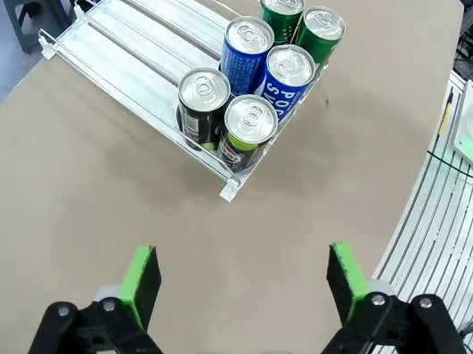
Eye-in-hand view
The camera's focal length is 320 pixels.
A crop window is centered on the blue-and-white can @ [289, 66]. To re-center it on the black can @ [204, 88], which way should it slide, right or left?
left
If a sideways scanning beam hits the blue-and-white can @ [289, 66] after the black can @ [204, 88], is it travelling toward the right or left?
right
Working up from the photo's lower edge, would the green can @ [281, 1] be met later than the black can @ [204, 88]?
yes
